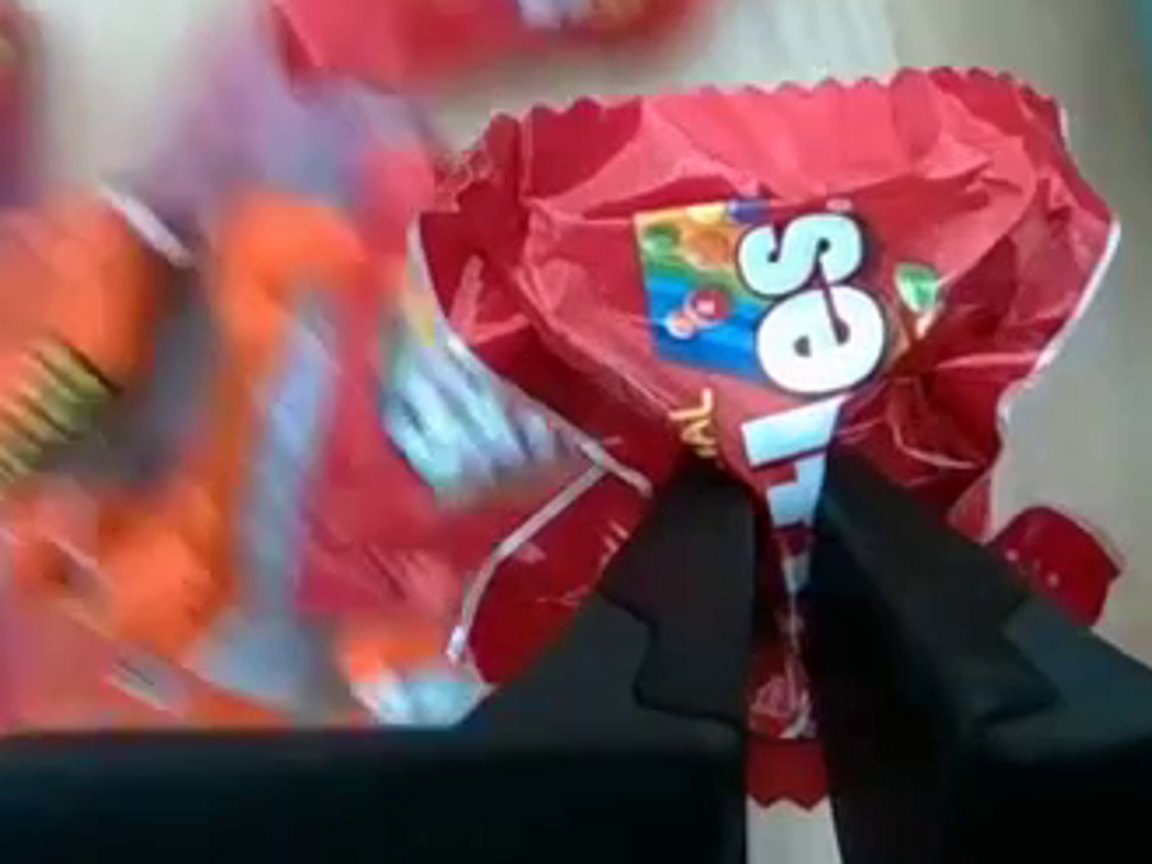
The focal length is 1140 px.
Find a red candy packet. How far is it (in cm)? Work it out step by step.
Position in the image: (765, 292)
Edge pixels: (636, 471), (1084, 183)
Size in pixels = sqrt((1084 - 636)^2 + (471 - 183)^2) = 533 px
Real size ≈ 4.8 cm
Depth = focal length * real size / size in pixels = 1140 * 4.8 / 533 = 10.3 cm
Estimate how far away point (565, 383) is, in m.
0.100
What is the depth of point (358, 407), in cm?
15.5
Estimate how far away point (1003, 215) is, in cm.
10.0
